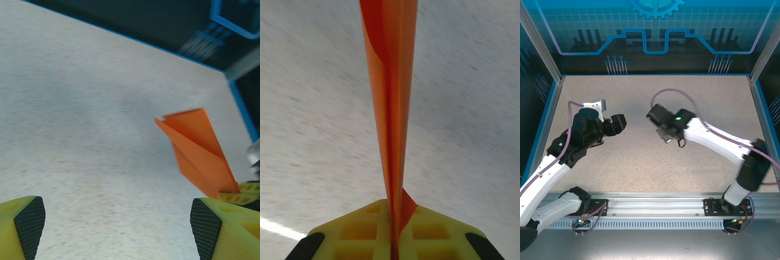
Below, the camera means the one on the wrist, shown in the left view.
1. tcp to the orange paper plane at [196, 146] along the approach axis, how far
A) 0.10 metres
B) 0.04 metres
C) 0.07 metres
D) 0.15 metres
D
2. Left/right offset of the orange paper plane at [196, 146] with respect to the end effector?
A) 0.10 metres to the right
B) 0.10 metres to the left
A
